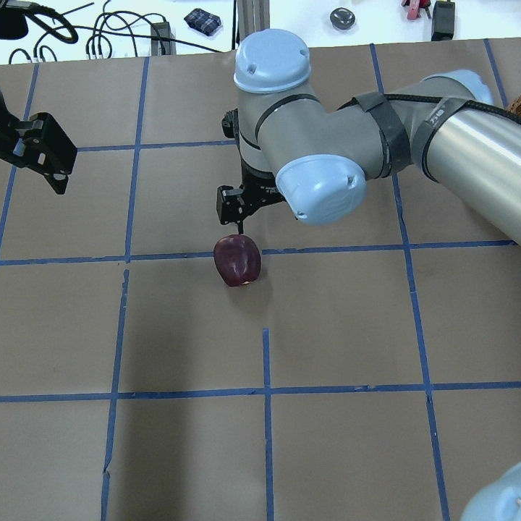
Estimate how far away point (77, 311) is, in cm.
86.0
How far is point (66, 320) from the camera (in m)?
0.854
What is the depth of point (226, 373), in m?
0.800
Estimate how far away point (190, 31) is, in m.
1.223
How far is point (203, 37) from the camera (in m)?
1.213
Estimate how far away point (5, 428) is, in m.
0.783
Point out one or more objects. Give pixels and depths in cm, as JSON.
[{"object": "dark blue small pouch", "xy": [203, 22], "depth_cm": 120.9}, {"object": "black power adapter", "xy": [442, 25], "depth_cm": 115.4}]
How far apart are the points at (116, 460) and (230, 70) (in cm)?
77.5
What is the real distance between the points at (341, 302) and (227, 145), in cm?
38.2
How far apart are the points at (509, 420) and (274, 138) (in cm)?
56.8
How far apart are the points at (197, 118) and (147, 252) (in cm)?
30.4
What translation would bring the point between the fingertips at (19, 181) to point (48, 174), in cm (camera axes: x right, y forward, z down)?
4.8, -4.5, 0.1
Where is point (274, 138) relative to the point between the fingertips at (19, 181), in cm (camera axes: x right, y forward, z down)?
26.4, -4.0, -3.5
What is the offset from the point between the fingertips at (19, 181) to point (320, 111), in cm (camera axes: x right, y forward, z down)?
30.8, -3.6, -6.3
